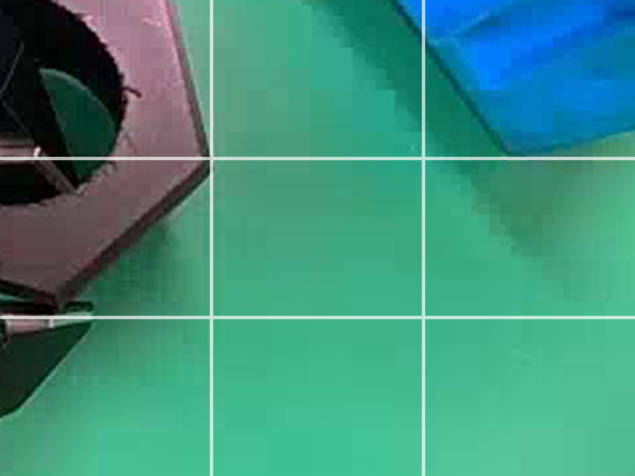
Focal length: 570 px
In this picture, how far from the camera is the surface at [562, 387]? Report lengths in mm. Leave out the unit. 312
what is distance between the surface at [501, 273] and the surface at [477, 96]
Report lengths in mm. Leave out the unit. 92
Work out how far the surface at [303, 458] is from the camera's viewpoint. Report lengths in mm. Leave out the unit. 233
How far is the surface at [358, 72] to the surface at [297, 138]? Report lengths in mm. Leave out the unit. 48
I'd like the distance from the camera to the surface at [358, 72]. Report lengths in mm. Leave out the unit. 265
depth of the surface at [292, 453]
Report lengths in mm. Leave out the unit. 231
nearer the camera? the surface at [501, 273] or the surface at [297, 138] surface at [297, 138]
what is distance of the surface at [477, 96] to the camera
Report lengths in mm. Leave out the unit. 283
